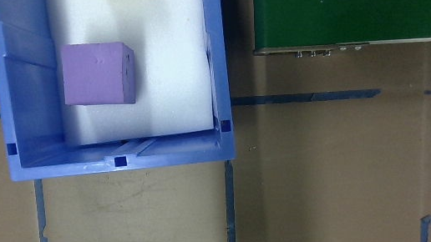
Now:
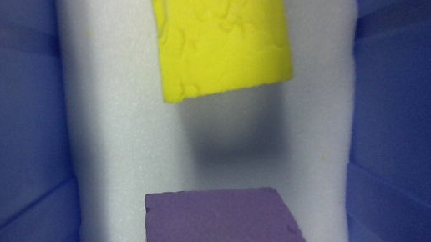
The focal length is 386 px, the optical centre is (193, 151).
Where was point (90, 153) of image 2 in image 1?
[60, 23]
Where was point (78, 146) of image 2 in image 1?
[53, 19]
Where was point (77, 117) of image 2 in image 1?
[52, 2]
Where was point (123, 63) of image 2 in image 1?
out of view
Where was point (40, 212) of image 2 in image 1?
[32, 38]
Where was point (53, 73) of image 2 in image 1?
out of view
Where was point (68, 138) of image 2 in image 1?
[48, 15]
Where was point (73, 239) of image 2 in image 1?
[52, 70]
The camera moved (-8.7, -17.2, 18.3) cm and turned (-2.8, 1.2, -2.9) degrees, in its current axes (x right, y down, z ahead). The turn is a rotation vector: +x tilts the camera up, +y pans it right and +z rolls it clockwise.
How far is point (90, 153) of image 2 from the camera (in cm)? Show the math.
Match in image 1: (60, 23)
Lens distortion: small
Corrected for the turn = (60, 23) rotated by (2.8, -1.2, 2.9) degrees = (56, -6)
Shift in y = -6 - 153 = -159 px
Pixels from centre = -6 - 151 = -157 px
Depth = (focal length × move down - pixels from centre × move ahead) / shift = (386 × (-17.2) - (-157) × 18.3) / (-159) = (-6639.2 - (-2873.1)) / (-159) = -3766.1 / (-159) = 23.7 cm
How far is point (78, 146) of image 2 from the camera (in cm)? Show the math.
Match in image 1: (53, 19)
Lens distortion: small
Corrected for the turn = (53, 19) rotated by (2.8, -1.2, 2.9) degrees = (49, -11)
Shift in y = -11 - 146 = -157 px
Pixels from centre = -11 - 151 = -162 px
Depth = (focal length × move down - pixels from centre × move ahead) / shift = (386 × (-17.2) - (-162) × 18.3) / (-157) = (-6639.2 - (-2964.6)) / (-157) = -3674.6 / (-157) = 23.4 cm
